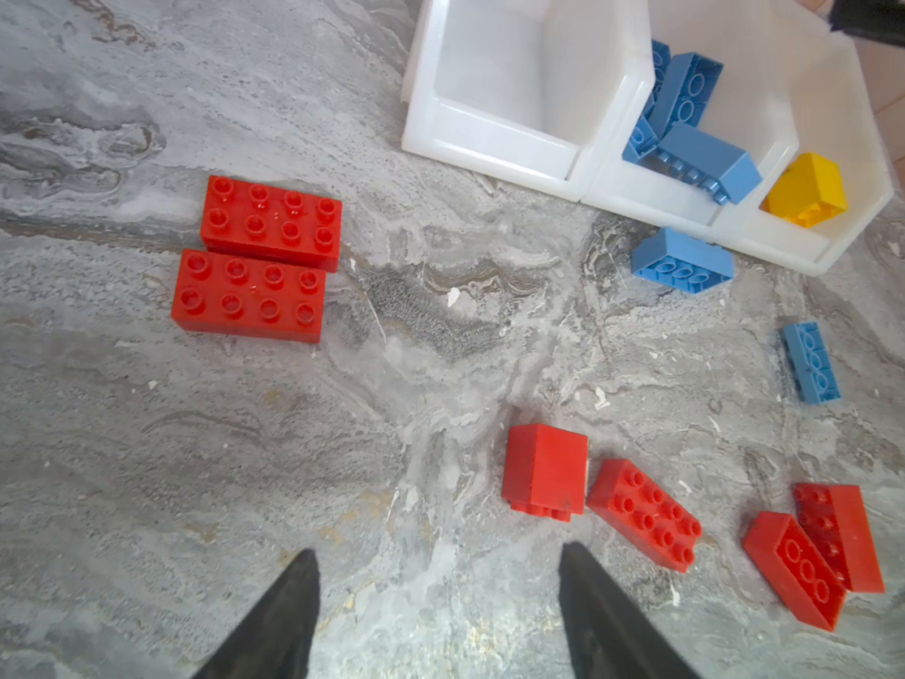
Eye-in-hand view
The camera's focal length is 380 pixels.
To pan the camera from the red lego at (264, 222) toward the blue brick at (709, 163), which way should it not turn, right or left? Left.
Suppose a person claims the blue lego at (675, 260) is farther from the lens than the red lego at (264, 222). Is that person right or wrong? Right.
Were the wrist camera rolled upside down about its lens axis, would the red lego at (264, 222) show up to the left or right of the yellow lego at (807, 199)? Right.
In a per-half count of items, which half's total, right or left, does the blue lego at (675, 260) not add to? Left.
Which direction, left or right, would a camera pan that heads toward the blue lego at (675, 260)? Right.
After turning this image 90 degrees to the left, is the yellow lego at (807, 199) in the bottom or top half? Top.
